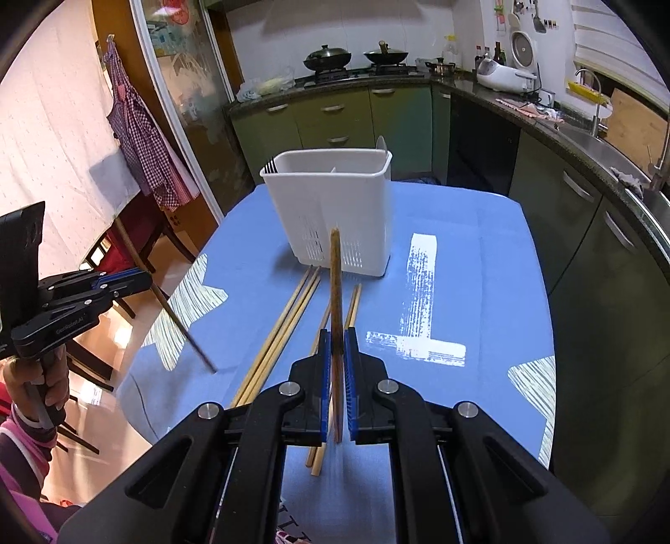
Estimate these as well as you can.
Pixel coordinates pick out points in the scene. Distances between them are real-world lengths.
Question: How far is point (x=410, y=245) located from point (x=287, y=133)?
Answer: Roughly 1.428 m.

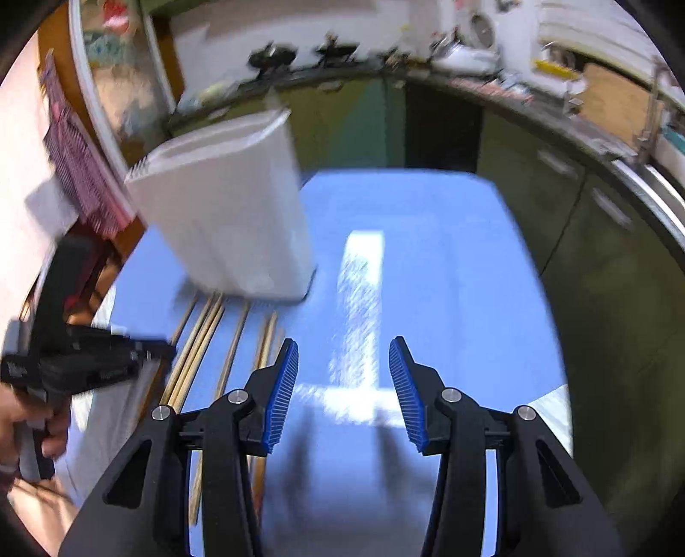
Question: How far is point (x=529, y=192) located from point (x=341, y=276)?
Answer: Roughly 0.624 m.

